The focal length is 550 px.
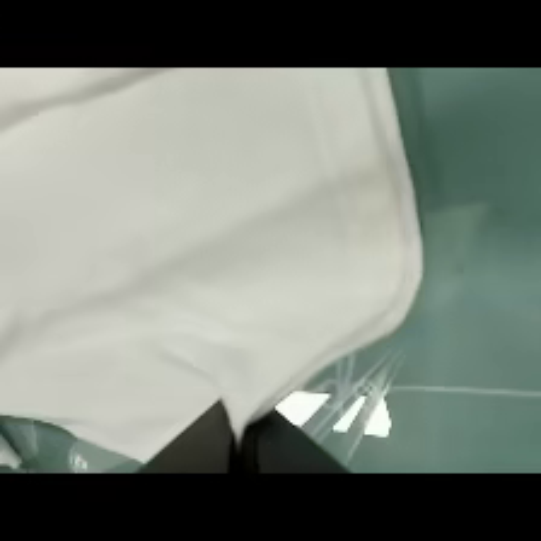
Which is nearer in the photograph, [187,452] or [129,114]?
[187,452]

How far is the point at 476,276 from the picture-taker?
18.3 centimetres

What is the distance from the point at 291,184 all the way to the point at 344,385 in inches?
3.58

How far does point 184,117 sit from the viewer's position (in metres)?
0.21

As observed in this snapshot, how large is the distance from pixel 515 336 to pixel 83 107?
19.0 centimetres

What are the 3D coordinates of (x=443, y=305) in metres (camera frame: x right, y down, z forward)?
(0.073, 0.002, 0.195)

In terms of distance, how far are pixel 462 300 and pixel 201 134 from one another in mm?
114

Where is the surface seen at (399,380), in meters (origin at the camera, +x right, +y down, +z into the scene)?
(0.066, 0.032, 0.222)

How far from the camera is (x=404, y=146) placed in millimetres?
178

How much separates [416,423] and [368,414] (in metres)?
0.02

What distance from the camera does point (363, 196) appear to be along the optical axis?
195mm

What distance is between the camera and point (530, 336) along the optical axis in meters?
0.18

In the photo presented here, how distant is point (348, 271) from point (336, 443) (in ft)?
0.29

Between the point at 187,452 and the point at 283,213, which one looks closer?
the point at 187,452

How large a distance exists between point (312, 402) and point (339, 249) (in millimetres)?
80

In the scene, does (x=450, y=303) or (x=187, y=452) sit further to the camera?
(x=450, y=303)

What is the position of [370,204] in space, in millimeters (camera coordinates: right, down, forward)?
(48, -34, 194)

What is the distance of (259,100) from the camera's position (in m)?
0.20

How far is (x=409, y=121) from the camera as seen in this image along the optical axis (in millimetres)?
174

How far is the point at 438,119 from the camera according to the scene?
0.17 metres

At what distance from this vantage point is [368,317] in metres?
0.21
